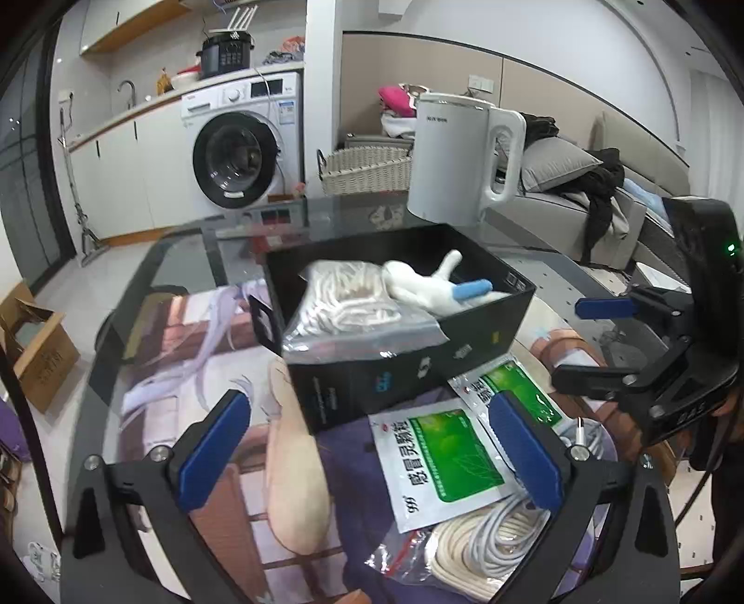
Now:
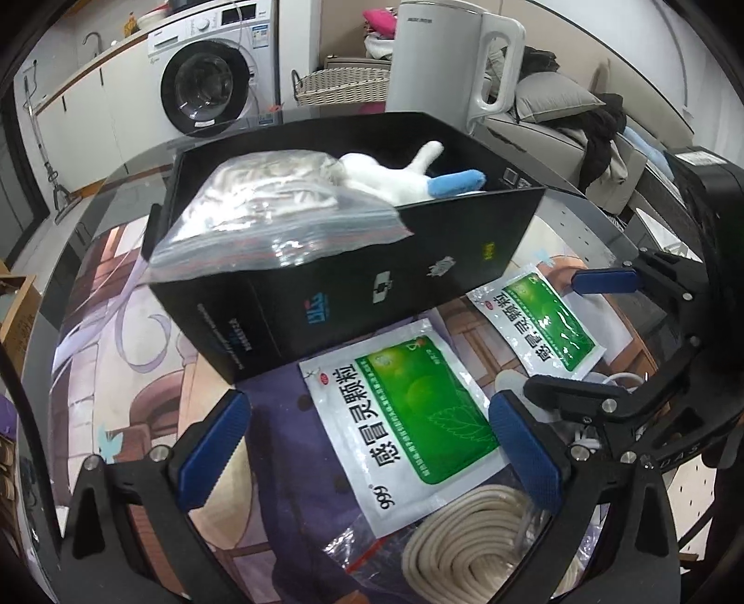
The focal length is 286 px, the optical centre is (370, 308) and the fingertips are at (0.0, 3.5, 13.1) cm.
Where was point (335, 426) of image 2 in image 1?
[387, 459]
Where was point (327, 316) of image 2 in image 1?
[388, 387]
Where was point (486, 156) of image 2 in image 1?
[493, 262]
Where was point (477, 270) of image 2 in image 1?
[488, 350]
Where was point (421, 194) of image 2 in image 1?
[448, 299]
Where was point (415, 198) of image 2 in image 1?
[444, 303]
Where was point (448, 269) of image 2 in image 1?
[468, 353]
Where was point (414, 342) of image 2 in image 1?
[451, 412]
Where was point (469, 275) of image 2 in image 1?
[482, 354]
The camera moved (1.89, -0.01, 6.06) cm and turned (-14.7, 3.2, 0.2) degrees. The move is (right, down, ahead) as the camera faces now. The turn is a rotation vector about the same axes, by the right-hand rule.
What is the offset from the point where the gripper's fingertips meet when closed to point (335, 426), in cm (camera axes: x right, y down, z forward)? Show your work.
In image 1: (387, 459)
Lens distortion: too large to triangulate
Depth by eye: about 11.5 cm
Right of the camera: about -1.5 cm
Down from the camera: about 5.0 cm
Offset = (right, down, depth) - fingertips = (-1.5, 5.0, 11.5) - (0.0, 3.5, 13.1) = (-1.5, 1.5, -1.6) cm
Would closing now pinch that exact spot? maybe
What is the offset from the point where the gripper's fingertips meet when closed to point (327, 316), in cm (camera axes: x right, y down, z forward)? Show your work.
In image 1: (388, 387)
Lens distortion: small
Corrected for the turn = (388, 387) rotated by (14.7, -3.2, -0.2) degrees = (372, 312)
Shift in x = 372 - 327 = 45 px
Pixels from centre = 372 - 370 = 2 px
Depth = (focal length * move right - pixels from centre * move ahead) / shift = (286 * 1.89 - 2 * 6.06) / 45 = (540.54 - 12.12) / 45 = 528.42 / 45 = 11.7 cm
Right of the camera = (x - centre x) * depth / focal length = (327 - 370) * 11.7 / 286 = -1.8 cm
Down from the camera = (y - centre y) * depth / focal length = (316 - 308) * 11.7 / 286 = 0.3 cm
Offset = (right, down, depth) - fingertips = (-1.8, 0.3, 11.7) - (0.0, 3.5, 13.1) = (-1.8, -3.2, -1.4) cm
Would closing now pinch that exact spot? no
